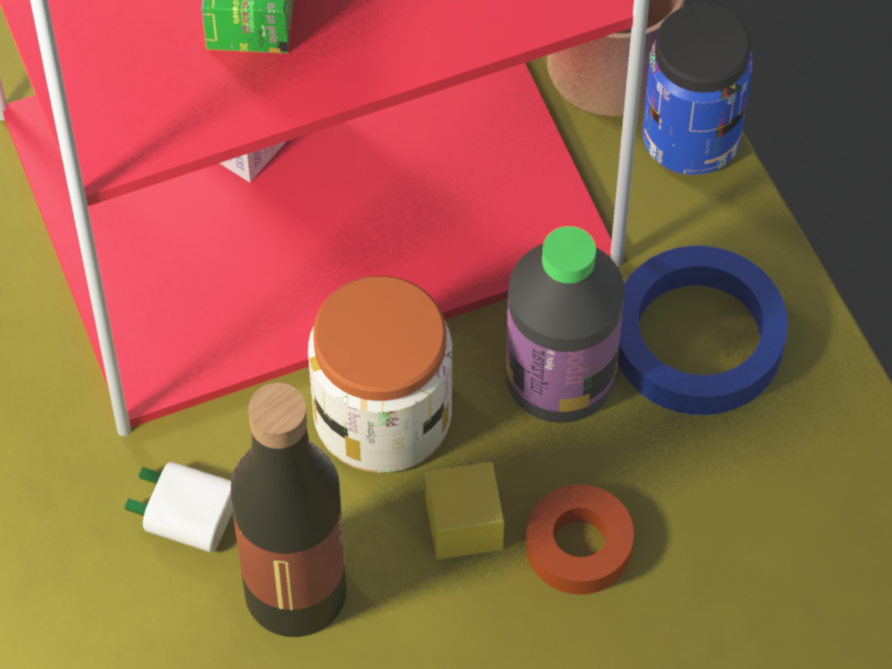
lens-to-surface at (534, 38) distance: 5.5 ft
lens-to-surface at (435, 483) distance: 5.9 ft
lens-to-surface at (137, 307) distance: 6.2 ft
